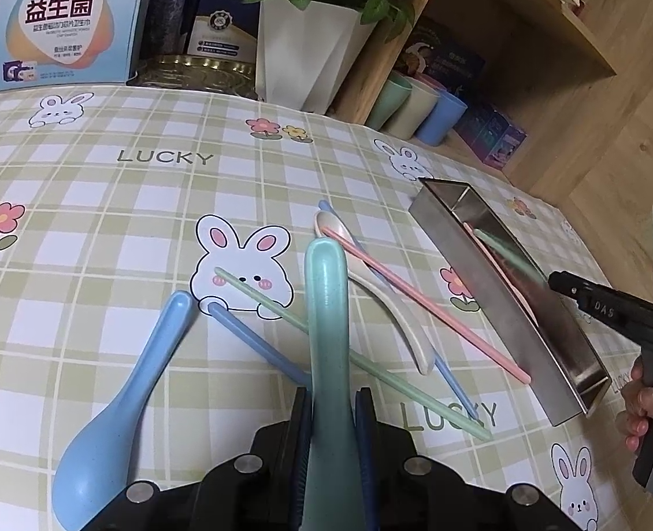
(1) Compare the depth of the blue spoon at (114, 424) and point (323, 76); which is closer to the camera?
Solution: the blue spoon at (114, 424)
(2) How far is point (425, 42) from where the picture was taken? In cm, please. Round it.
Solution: ~59 cm
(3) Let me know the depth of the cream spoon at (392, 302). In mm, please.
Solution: ~246 mm
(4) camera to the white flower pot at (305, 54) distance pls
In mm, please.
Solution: ~418 mm
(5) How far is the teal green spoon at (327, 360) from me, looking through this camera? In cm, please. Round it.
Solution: ~13 cm
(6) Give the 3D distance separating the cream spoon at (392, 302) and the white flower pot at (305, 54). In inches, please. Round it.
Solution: ~14 in
